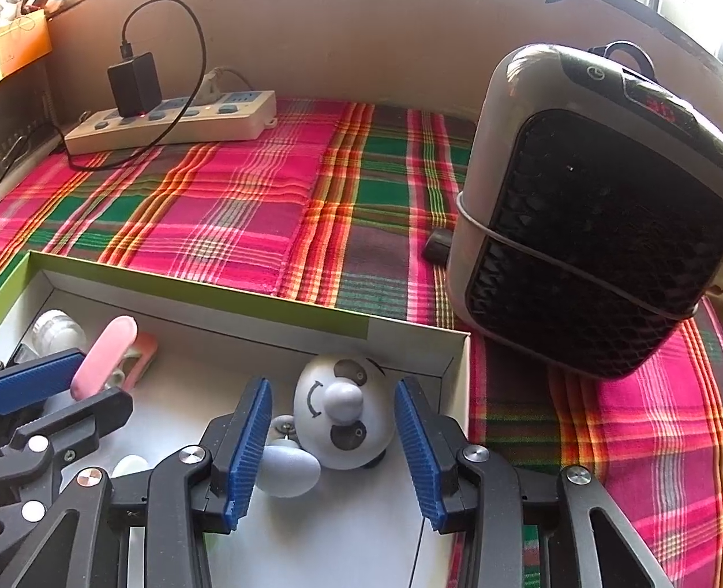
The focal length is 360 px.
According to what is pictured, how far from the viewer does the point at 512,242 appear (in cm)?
11.8

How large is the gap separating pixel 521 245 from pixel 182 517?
0.417 feet

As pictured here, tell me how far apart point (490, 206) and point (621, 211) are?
0.158 feet

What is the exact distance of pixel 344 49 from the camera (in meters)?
0.317

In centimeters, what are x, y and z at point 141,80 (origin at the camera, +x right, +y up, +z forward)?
(-21.8, 22.0, 26.3)

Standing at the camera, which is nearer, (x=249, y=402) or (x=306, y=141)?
(x=249, y=402)

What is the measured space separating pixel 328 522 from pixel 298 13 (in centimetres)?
42.3

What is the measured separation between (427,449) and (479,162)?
3.82 inches

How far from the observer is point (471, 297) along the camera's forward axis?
0.144 metres

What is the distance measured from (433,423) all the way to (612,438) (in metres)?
0.119

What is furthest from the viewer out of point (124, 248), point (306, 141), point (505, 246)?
point (306, 141)

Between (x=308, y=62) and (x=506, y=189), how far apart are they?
1.080 feet

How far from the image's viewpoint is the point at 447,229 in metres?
0.215

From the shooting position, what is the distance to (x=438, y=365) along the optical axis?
141 millimetres

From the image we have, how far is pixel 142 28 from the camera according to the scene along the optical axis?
0.931 feet

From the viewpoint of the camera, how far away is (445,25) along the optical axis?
28.0cm

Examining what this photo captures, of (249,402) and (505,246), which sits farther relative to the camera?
(505,246)

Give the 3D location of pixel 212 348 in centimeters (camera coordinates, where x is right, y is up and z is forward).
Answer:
(-6.7, -2.5, 15.1)

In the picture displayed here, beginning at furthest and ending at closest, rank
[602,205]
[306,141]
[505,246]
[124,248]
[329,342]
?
1. [306,141]
2. [124,248]
3. [329,342]
4. [505,246]
5. [602,205]

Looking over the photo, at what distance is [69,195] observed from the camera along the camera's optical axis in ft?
0.778

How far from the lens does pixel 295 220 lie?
21.7 cm

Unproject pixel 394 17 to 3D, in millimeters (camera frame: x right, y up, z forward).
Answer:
(41, 282, 283)

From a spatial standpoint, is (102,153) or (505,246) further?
(102,153)
